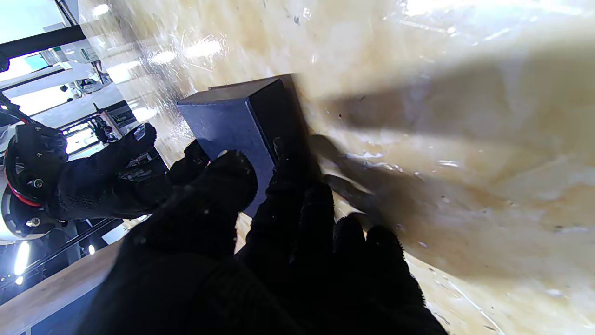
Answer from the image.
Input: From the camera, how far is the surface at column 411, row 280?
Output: 11.2 cm from the camera.
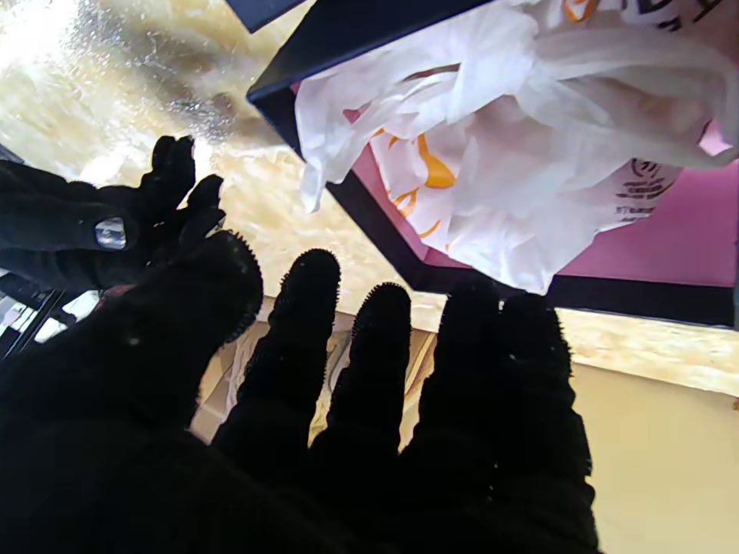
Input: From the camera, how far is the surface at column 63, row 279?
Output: 21.9 cm from the camera.
